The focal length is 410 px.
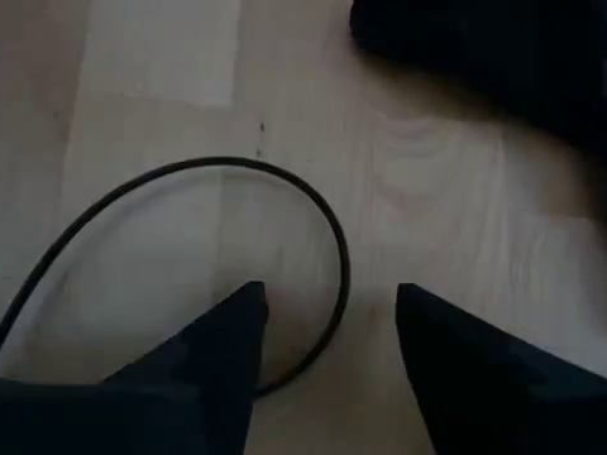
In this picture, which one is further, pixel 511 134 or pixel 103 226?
pixel 511 134

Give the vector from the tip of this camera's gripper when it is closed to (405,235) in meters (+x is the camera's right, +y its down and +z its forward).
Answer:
(0.020, -0.017, 0.002)

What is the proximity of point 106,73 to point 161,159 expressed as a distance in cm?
2.7

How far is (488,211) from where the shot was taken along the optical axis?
116mm

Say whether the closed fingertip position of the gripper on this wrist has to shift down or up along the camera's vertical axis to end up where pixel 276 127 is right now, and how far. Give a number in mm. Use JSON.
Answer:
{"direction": "up", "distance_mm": 46}

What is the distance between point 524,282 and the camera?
115mm

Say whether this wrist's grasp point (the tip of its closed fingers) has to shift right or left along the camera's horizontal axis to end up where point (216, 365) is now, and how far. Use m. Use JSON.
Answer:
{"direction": "left", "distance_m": 0.021}

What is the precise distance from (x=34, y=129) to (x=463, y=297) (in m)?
0.119

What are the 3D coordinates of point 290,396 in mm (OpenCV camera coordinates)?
(-3, 42, 102)

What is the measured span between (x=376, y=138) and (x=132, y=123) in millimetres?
65

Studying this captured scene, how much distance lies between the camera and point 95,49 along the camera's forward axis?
0.343 ft

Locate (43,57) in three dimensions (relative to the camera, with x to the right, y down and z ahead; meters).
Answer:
(-0.067, -0.044, 0.102)

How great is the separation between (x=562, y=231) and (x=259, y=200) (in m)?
0.087

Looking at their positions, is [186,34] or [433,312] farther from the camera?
[186,34]

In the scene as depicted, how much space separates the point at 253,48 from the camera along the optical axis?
0.365ft

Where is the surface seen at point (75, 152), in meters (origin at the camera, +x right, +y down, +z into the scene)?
(-0.058, -0.019, 0.101)

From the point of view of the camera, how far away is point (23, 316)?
0.095m

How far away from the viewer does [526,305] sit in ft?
0.376

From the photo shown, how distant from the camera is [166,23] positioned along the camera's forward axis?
10.8 centimetres

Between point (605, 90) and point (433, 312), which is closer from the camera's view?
point (433, 312)

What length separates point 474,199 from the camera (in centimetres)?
11.6

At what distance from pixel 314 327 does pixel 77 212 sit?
2.59 inches

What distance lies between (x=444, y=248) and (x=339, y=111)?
47 millimetres

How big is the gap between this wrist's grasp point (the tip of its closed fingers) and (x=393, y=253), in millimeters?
21

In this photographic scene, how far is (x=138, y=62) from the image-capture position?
0.347 ft
